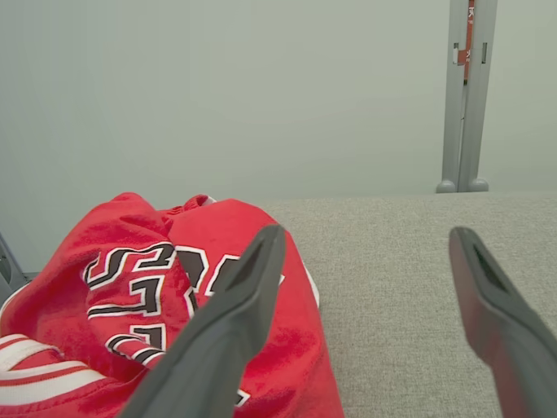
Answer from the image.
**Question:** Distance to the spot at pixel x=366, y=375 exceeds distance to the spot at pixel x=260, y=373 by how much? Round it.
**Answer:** 4 cm

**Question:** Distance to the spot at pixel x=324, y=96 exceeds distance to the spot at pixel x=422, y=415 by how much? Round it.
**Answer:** 50 cm

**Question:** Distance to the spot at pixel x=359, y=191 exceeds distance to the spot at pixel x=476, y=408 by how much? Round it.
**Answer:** 58 cm

